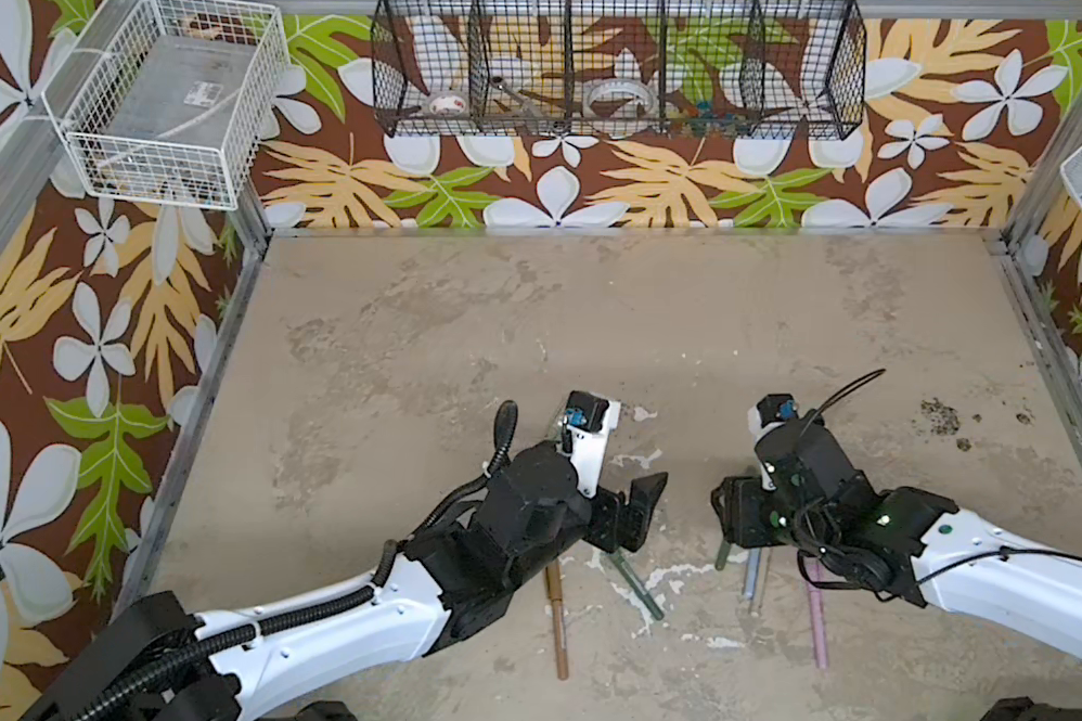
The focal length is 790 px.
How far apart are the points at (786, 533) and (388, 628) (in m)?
0.369
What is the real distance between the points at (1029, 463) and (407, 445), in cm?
77.8
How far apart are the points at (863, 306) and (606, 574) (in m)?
0.539
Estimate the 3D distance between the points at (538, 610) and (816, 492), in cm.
36.9
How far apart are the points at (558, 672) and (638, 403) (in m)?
0.343
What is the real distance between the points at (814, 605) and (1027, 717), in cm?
24.3
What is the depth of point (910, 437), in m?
1.007
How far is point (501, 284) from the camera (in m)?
1.166
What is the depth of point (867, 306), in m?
1.138
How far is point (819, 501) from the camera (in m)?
0.655
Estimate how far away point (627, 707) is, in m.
0.812
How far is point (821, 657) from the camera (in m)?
0.833
